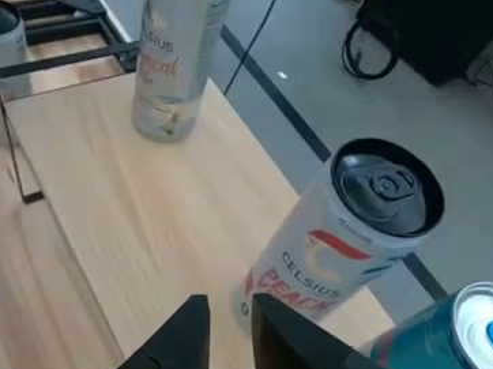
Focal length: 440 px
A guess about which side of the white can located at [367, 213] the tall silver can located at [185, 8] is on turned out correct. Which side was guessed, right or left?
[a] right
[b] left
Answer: b
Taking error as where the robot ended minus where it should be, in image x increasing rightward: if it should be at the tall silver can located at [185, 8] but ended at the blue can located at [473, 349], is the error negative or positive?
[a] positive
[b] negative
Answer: a
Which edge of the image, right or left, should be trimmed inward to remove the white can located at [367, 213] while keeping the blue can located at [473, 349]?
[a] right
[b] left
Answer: b
